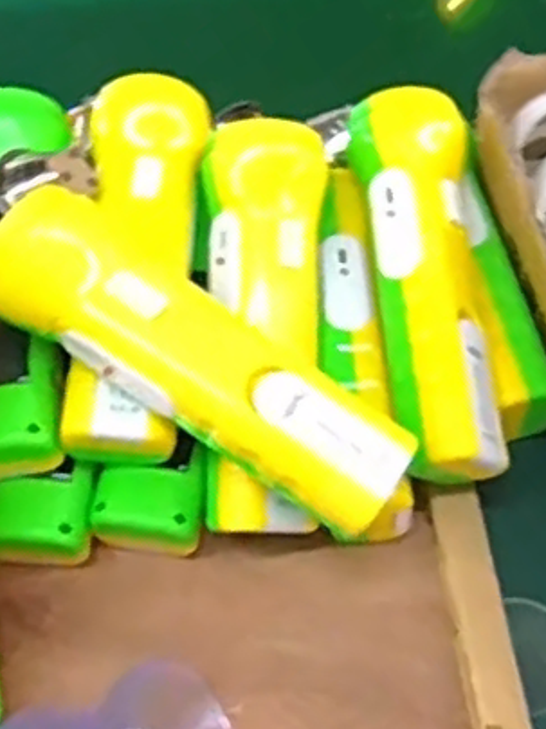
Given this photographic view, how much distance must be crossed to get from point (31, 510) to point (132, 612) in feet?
0.185

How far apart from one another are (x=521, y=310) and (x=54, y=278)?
19.8 centimetres

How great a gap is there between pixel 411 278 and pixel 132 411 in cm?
11.8

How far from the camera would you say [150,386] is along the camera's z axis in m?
0.364

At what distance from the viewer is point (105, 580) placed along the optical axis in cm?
42.0

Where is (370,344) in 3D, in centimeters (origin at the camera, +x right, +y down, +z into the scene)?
(4.0, -0.8, 41.7)

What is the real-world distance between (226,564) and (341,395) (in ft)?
0.313

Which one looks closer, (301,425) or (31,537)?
(301,425)

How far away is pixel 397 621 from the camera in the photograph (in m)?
0.406

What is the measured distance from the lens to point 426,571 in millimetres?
413

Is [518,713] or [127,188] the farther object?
[127,188]

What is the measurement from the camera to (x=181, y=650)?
15.89 inches

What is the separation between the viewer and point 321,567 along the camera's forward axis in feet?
1.374

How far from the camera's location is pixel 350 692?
39.4cm

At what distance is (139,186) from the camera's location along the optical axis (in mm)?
419

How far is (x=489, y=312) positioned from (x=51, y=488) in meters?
0.191

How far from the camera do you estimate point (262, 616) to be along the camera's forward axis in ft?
1.345

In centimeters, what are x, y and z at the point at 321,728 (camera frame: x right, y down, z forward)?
(1.9, 13.3, 38.7)

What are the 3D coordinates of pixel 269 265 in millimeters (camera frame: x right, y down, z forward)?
(-1, -40, 406)

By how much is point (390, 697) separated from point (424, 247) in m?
0.173
